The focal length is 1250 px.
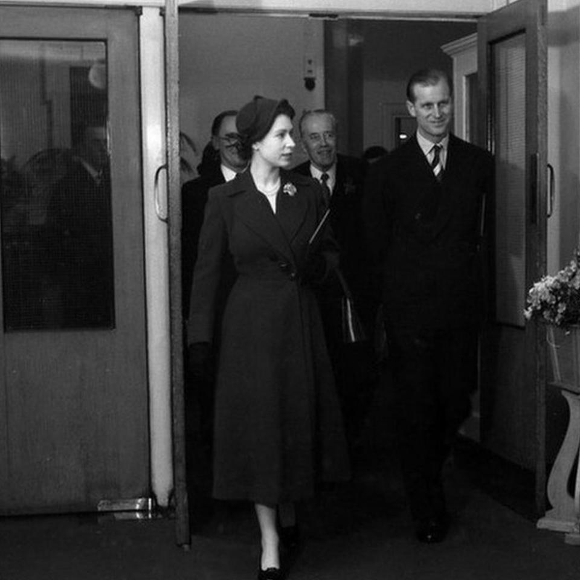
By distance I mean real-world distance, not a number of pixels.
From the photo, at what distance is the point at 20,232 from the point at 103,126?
0.58 m

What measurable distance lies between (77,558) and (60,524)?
599mm

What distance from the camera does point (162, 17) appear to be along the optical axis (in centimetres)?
537

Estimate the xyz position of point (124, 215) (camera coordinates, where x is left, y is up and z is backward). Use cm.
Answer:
(72, 32, -542)

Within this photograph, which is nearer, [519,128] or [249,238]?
[249,238]

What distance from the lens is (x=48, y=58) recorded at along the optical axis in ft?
17.5

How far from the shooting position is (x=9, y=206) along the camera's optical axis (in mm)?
5359

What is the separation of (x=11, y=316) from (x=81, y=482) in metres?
0.79

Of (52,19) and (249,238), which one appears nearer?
(249,238)

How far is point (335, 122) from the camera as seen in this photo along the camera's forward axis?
5.87m

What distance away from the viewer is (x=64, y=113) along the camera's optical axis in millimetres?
5375

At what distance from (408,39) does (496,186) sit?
8.02m

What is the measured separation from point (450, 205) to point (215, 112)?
4.77 m

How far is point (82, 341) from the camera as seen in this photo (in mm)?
5418

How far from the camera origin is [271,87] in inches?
368

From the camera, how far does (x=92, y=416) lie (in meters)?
5.44

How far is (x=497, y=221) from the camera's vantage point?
5.75 metres

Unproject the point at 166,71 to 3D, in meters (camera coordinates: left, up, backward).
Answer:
(0.49, 0.87, -4.97)

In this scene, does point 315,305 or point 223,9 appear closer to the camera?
point 315,305

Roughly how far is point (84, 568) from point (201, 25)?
5.51m

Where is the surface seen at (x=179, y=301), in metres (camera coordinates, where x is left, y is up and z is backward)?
(0.42, -0.04, -4.76)
